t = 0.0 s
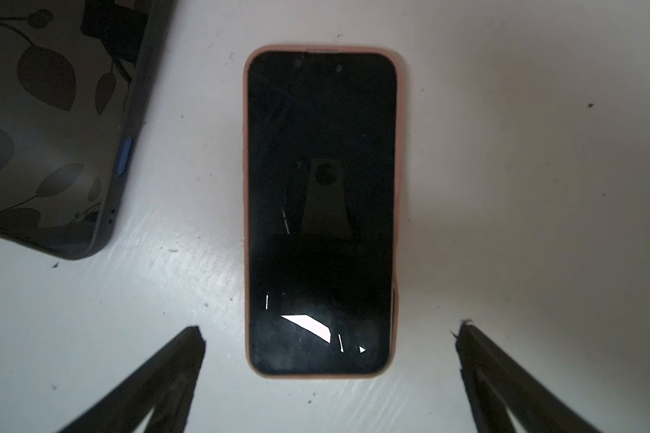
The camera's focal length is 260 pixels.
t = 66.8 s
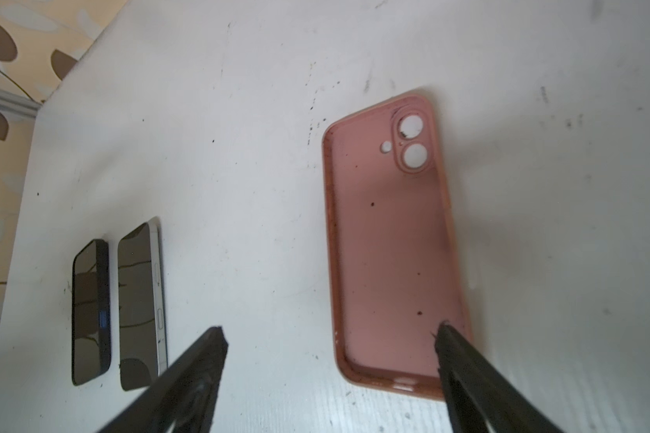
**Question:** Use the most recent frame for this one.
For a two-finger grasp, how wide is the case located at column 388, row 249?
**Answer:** 75mm.

